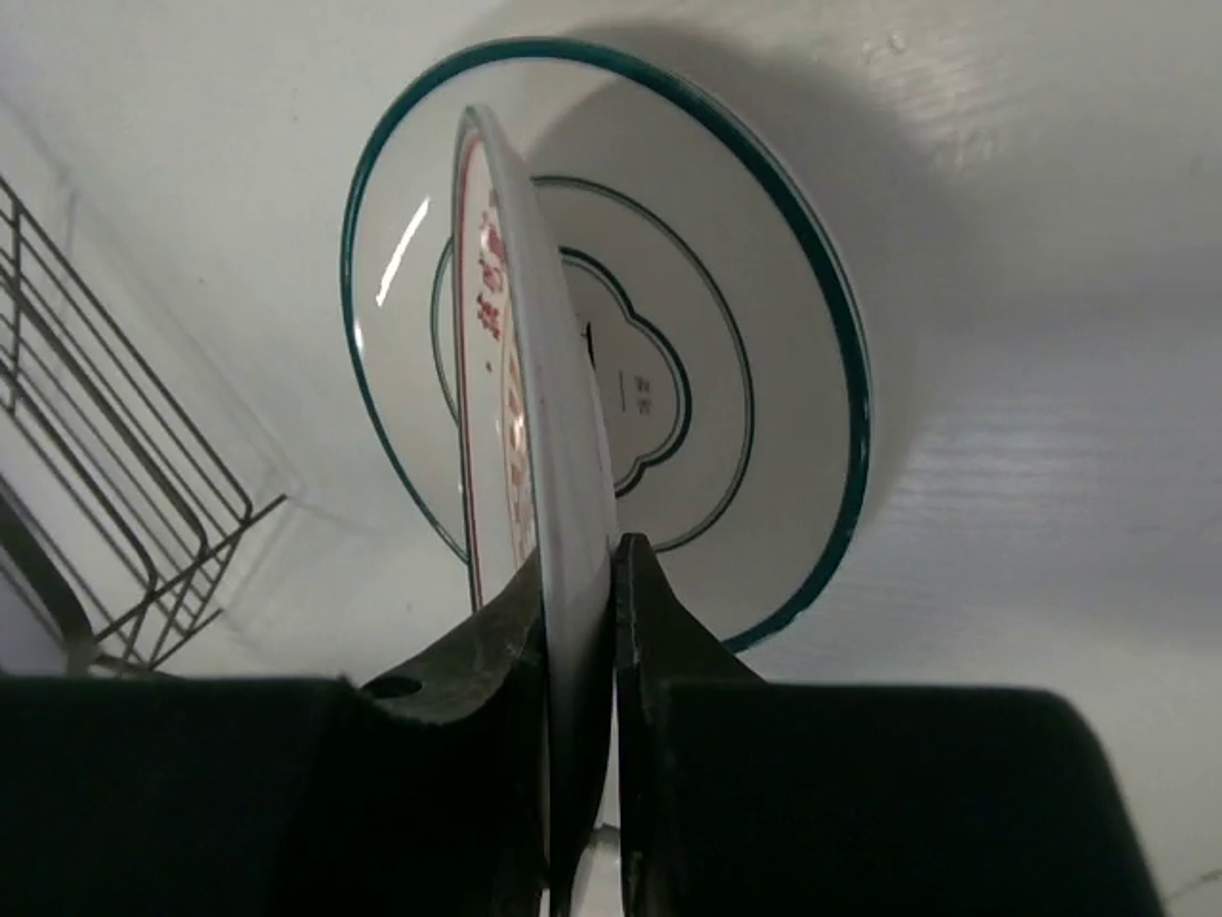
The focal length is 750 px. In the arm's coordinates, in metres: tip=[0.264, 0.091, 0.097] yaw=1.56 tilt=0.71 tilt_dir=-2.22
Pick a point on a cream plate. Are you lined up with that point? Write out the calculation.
Cream plate: at (718, 329)
Spot straight below the gripper: (734, 437)
Error right in the picture: about -0.006 m
Error up in the picture: about 0.029 m
Picture right, in the arm's axes = (cos(yaw), sin(yaw)) = (cos(1.56), sin(1.56)) = (0.011, 1.000)
Picture up, in the arm's axes = (-sin(yaw), cos(yaw)) = (-1.000, 0.011)
Move = error right * picture right + error up * picture up = -0.006 * (0.011, 1.000) + 0.029 * (-1.000, 0.011) = (-0.029, -0.006) m
Goal = tip + move = (0.264, 0.091) + (-0.029, -0.006) = (0.235, 0.085) m
Length of the move = sqrt((-0.029)^2 + (-0.006)^2) = 0.030 m
Lined up (within 0.02 m)? 0.030 >= 0.02, so no
